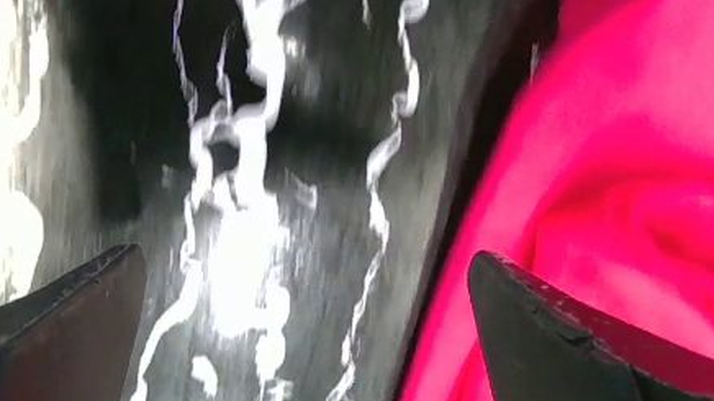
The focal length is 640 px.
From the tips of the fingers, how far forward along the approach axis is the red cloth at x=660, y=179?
1.1 inches.
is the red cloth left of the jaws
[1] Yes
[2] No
[2]
